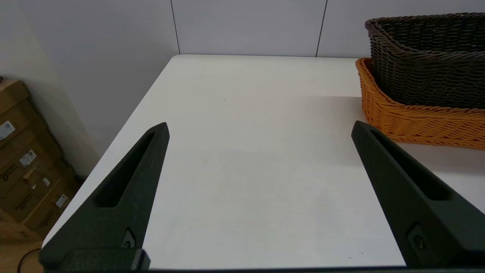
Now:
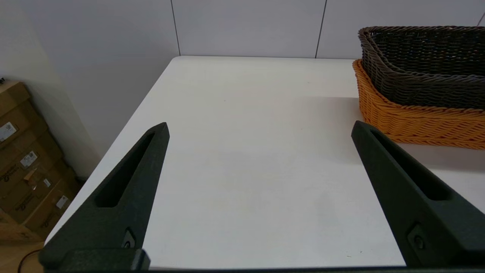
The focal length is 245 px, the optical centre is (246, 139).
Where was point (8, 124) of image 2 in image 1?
[7, 123]
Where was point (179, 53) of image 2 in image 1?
[179, 51]
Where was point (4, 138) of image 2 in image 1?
[3, 137]
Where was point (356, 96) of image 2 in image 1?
[359, 95]
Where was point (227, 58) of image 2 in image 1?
[228, 57]
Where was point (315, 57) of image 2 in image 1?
[316, 55]
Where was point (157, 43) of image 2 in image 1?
[156, 42]
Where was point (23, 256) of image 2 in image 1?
[22, 255]
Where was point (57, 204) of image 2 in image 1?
[56, 203]
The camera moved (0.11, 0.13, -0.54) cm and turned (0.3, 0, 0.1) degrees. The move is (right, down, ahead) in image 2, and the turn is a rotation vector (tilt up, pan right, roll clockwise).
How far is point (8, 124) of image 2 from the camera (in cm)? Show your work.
Match in image 1: (7, 123)
Lens distortion: small
Corrected for the turn = (7, 123) rotated by (-0.3, 0, -0.1) degrees = (7, 125)
Shift in x = 7 - 8 = -1 px, too small to triangulate
Depth ~ 83.3 cm
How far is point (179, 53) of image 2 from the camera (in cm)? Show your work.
Match in image 1: (179, 51)
Lens distortion: small
Corrected for the turn = (179, 51) rotated by (-0.3, 0, -0.1) degrees = (179, 53)
Shift in x = 179 - 179 = 0 px, too small to triangulate
Depth ~ 70.8 cm
